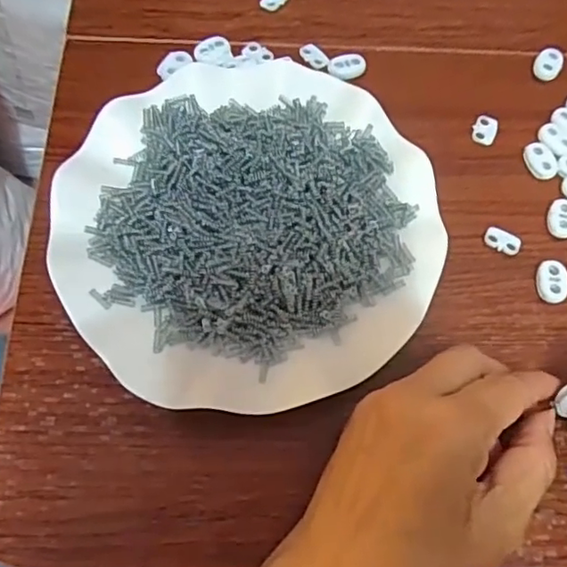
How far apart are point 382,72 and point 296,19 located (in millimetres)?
69

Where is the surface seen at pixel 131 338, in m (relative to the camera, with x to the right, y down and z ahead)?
(-0.069, 0.025, 0.270)

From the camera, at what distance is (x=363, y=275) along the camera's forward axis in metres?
0.29

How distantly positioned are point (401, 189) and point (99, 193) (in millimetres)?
152

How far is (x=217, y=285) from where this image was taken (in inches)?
11.18

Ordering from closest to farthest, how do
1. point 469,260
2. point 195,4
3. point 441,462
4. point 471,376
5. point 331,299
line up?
point 441,462, point 471,376, point 331,299, point 469,260, point 195,4

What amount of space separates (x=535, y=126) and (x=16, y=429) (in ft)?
1.05

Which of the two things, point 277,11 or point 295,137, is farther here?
point 277,11

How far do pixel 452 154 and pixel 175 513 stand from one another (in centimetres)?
23.8

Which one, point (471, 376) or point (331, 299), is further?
point (331, 299)

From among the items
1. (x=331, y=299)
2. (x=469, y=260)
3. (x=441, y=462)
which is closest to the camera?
(x=441, y=462)

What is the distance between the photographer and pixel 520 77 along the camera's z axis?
14.24 inches

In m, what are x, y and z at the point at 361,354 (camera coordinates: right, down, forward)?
(0.035, 0.032, 0.271)

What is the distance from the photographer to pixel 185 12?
1.220ft

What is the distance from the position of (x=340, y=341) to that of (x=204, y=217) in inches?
3.60

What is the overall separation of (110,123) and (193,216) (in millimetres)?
67

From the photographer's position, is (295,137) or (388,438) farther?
(295,137)

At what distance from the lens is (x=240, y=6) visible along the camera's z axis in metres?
0.37

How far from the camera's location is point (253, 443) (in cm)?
27.2

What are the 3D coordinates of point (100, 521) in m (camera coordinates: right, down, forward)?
(-0.080, 0.104, 0.261)

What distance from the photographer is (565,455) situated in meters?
0.28

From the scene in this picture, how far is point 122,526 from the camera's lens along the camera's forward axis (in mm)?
260

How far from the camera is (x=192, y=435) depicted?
278 mm
